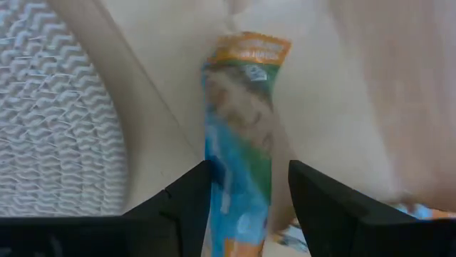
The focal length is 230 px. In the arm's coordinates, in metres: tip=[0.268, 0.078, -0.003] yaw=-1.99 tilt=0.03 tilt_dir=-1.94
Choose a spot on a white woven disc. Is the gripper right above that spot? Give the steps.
White woven disc: at (64, 163)
Where the gripper would land: (251, 169)
Gap right in the picture ≈ -0.089 m
Gap up in the picture ≈ 0.003 m
Picture right, in the arm's axes = (cos(yaw), sin(yaw)) = (cos(-1.99), sin(-1.99)) = (-0.407, -0.913)
Picture up, in the arm's axes = (-sin(yaw), cos(yaw)) = (0.913, -0.407)
Move = gap right × picture right + gap up × picture up = -0.089 × (-0.407, -0.913) + 0.003 × (0.913, -0.407) = (0.039, 0.080) m
Target = tip + move = (0.268, 0.078) + (0.039, 0.080) = (0.307, 0.158) m
Distance to move = √(0.039² + 0.080²) = 0.089 m
Lined up (within 0.02 m)? 0.089 ≥ 0.02, so no
